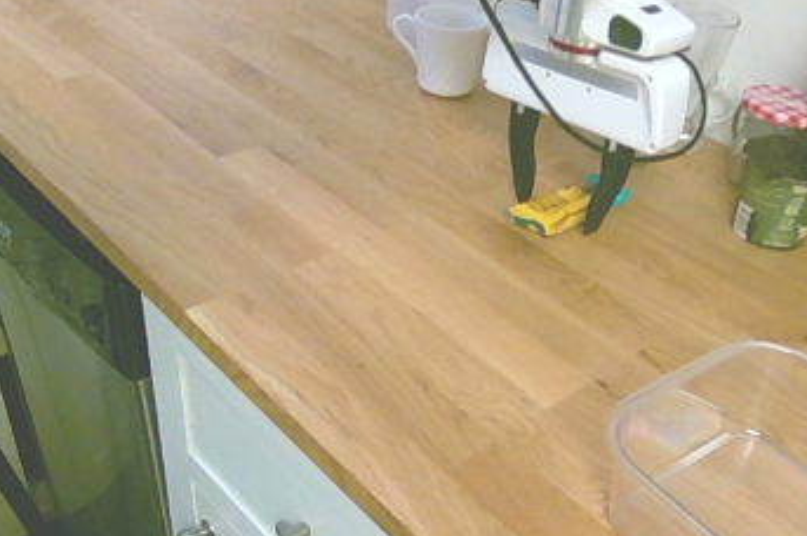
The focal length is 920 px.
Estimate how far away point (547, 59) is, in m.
0.796
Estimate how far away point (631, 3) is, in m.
0.724
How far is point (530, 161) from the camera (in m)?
0.865
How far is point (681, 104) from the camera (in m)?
0.740
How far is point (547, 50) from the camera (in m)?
0.793
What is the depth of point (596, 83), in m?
0.765
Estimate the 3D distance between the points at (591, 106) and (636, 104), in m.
0.045
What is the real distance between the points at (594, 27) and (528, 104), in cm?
12.4
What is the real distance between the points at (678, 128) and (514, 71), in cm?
16.2
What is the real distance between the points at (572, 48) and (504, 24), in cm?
8.7
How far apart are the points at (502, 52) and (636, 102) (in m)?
0.149
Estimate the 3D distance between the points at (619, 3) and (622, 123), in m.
0.094
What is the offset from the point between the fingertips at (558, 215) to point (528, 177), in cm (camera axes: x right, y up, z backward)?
-2.8, 3.7, -0.9
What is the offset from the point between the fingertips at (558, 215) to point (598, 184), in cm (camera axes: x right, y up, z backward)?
2.8, 2.0, 6.0
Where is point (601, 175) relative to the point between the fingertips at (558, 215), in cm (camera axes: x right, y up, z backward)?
2.9, 2.8, 6.5
